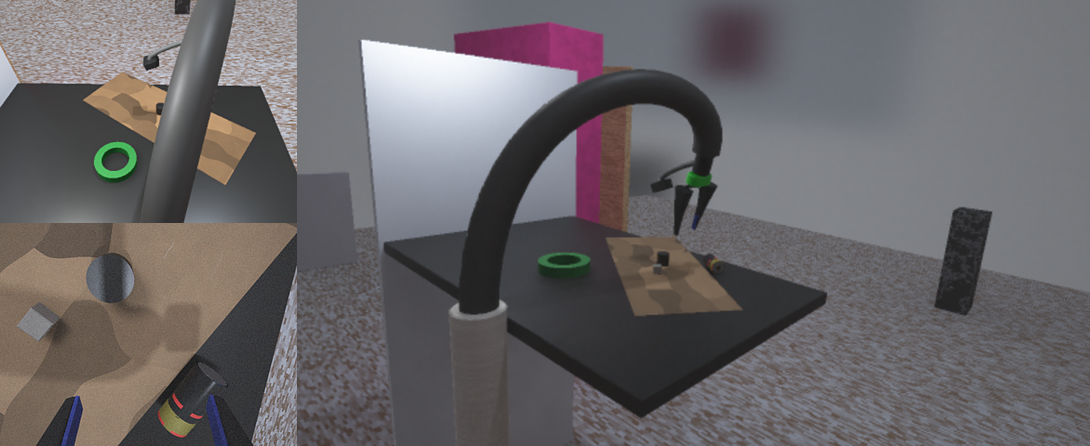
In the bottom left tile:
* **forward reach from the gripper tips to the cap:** 7.1 centimeters.
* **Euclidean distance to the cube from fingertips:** 10.4 centimeters.
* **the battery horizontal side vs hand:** Right.
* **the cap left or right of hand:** Left.
